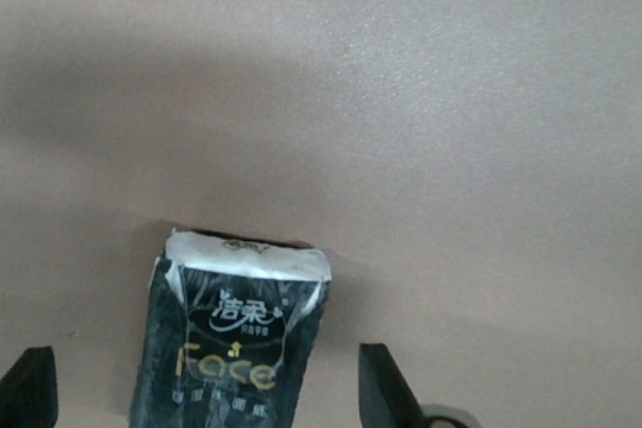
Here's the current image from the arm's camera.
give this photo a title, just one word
tissues
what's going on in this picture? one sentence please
a small dark tissue packet with a white end lies on a plain, pale surface between the two black fingers of a gripper.
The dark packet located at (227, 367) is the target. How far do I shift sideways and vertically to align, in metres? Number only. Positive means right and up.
0.006, -0.001
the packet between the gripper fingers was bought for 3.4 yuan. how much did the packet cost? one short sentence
it cost 3.4 yuan.
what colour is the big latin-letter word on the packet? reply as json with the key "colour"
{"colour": "gold"}
